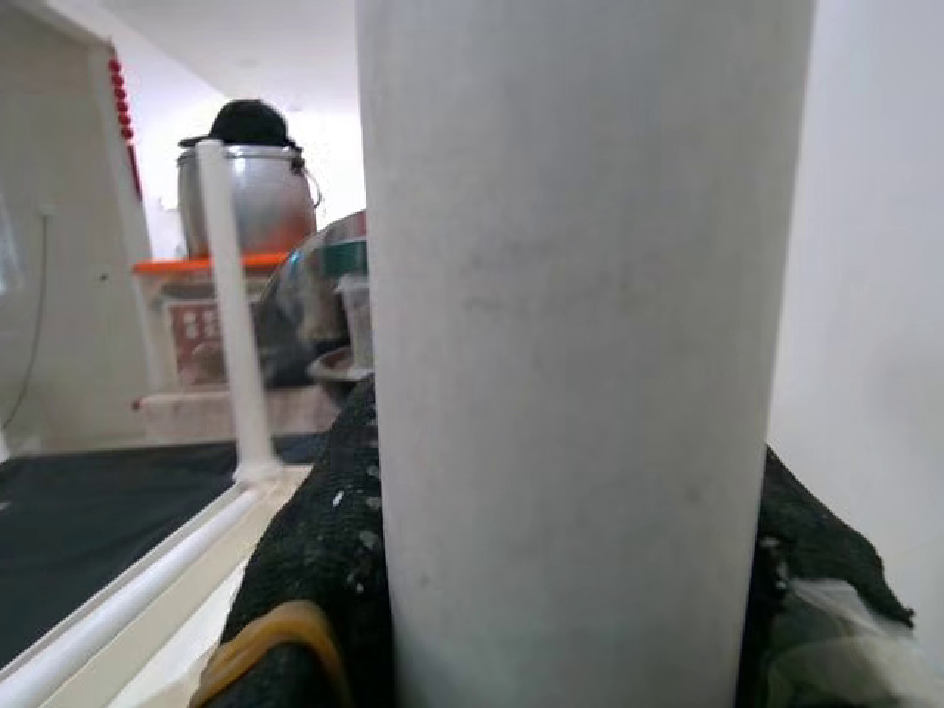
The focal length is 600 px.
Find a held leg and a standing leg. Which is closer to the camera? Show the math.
Held leg: pixel (583, 338), depth ~ 5.4 cm
Standing leg: pixel (233, 311), depth ~ 67.8 cm
Depths: 5.4 < 67.8
Closer: held leg
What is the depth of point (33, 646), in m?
0.386
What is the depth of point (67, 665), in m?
0.387
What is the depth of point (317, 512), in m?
0.062
